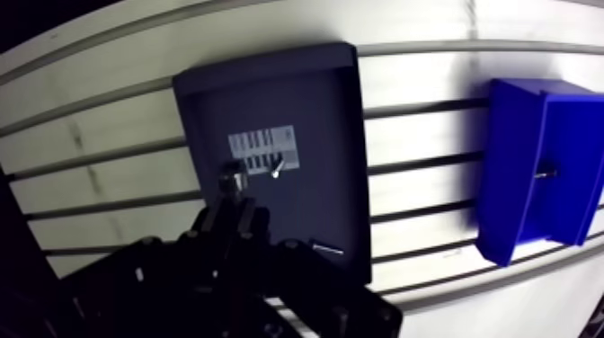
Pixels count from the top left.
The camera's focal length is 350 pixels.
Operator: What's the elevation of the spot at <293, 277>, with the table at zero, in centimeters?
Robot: about 16.4 cm
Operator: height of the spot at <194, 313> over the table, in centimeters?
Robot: about 19.2 cm
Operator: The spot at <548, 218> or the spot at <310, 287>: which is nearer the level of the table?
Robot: the spot at <548, 218>
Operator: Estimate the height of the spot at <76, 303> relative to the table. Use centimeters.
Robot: about 18.8 cm
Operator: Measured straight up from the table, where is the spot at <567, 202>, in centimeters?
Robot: about 4.0 cm
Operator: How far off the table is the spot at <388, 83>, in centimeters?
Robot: about 0.0 cm
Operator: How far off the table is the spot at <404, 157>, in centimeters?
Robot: about 0.0 cm
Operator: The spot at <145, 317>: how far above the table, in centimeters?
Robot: about 19.7 cm
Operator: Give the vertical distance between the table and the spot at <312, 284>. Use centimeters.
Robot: about 17.3 cm
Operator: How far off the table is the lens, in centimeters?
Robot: about 25.5 cm
